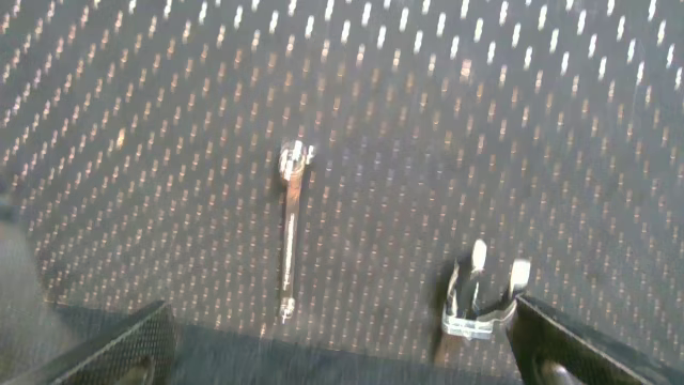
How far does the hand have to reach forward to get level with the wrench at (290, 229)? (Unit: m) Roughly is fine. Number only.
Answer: 0.19
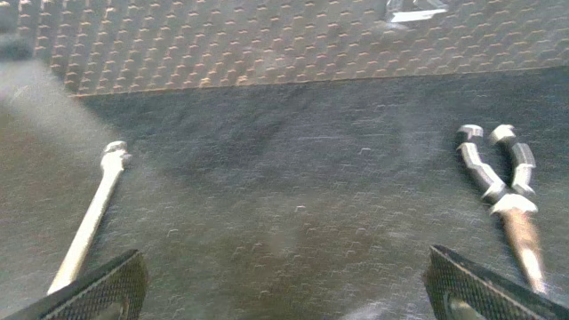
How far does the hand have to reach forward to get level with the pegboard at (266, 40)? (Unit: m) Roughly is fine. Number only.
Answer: 0.30
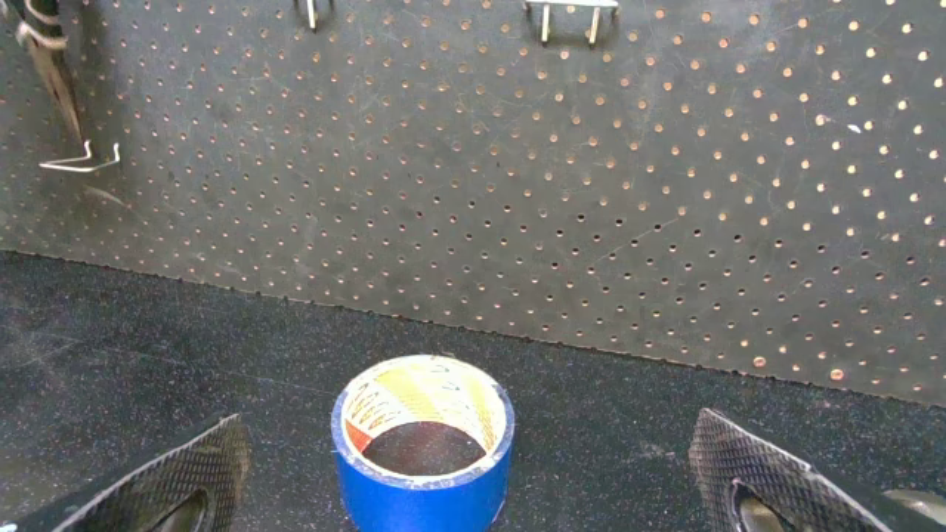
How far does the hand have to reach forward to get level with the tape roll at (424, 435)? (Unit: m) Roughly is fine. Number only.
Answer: 0.14
